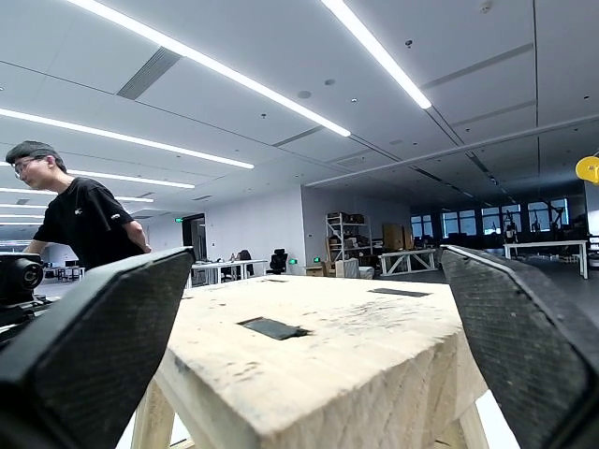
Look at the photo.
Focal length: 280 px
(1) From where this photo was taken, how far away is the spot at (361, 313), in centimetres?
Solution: 14.3 cm
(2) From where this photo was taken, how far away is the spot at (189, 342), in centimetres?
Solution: 11.4 cm
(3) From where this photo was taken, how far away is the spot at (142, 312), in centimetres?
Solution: 6.9 cm
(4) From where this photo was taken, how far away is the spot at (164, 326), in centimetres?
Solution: 7.9 cm
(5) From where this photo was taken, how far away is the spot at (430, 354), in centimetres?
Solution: 10.0 cm
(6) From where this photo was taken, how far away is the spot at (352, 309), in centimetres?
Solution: 15.3 cm
